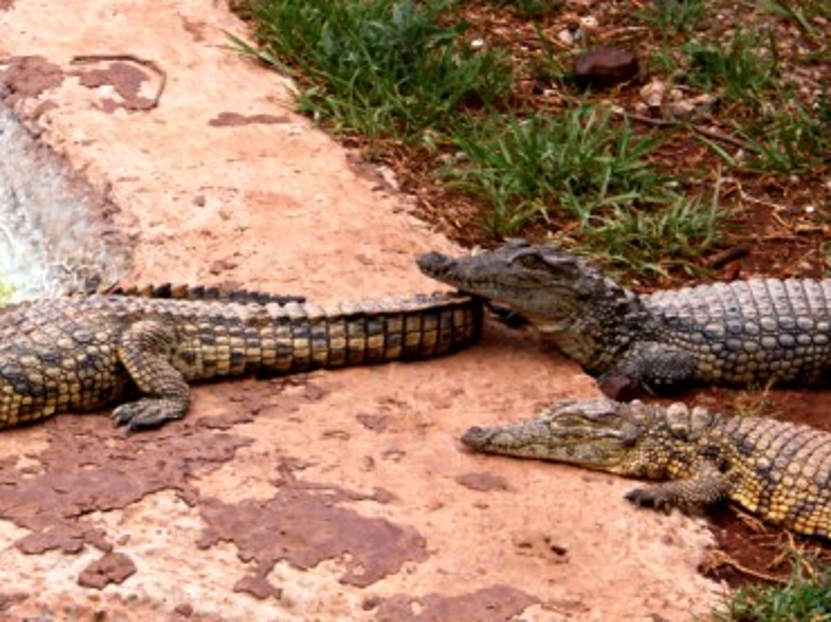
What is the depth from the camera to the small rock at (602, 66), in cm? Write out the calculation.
Edge pixels: (572, 70), (640, 64)
Actual size across the view ≈ 19.9 cm
Apparent size = sqrt((640 - 572)^2 + (70 - 64)^2) = 68 px
Focal length ≈ 2340 px
Distance = focal length * actual size / apparent size = 2340 * 19.9 / 68 = 684.8 cm
